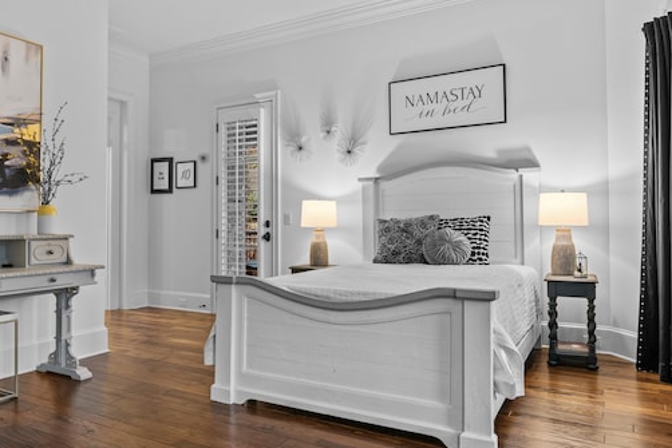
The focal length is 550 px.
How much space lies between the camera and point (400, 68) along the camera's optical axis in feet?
15.7

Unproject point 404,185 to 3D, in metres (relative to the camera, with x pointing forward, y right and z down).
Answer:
(4.65, 0.59, -0.33)

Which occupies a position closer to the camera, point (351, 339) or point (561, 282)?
point (351, 339)

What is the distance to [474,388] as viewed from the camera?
223cm

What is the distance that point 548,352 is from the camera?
3.99 meters

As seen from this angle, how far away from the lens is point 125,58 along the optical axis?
19.5ft

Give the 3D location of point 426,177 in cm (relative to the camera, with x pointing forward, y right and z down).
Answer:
(456, 76, -39)

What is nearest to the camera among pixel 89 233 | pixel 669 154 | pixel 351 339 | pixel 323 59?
pixel 351 339

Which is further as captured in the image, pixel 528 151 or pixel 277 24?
pixel 277 24

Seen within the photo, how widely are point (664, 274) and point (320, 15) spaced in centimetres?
361

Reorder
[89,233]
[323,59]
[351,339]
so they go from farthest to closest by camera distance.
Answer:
[323,59] → [89,233] → [351,339]

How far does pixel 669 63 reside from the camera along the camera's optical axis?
3.36 metres

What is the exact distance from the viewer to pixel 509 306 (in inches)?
112

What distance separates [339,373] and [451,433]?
0.58m

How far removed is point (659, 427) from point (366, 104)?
3.38m

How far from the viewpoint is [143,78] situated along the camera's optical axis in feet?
20.4

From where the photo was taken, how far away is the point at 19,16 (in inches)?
139

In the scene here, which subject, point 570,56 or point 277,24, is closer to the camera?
point 570,56

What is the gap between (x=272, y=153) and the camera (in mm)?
5453

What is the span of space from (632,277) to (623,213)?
0.46 meters

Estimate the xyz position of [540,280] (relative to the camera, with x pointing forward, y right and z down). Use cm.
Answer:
(416, 156, 43)

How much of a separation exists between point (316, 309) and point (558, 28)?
3.04 m

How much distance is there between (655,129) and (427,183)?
1696 mm
